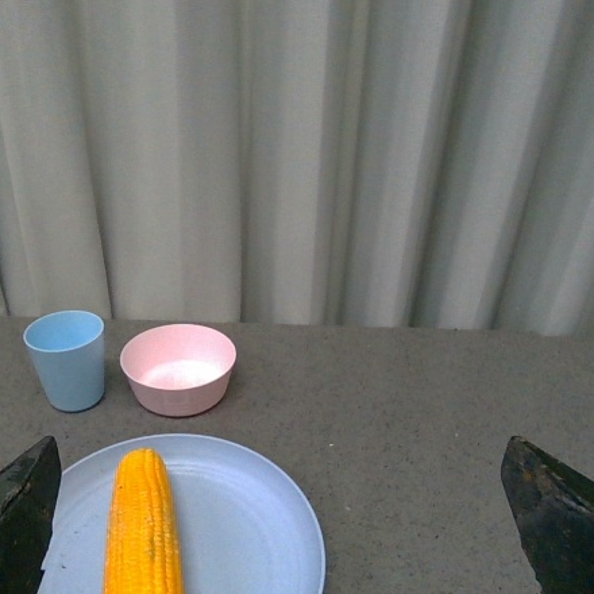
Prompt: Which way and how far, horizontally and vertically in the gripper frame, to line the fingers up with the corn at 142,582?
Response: Left by 6.0 cm / down by 23.1 cm

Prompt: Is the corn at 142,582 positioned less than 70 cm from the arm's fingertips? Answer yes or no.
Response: Yes

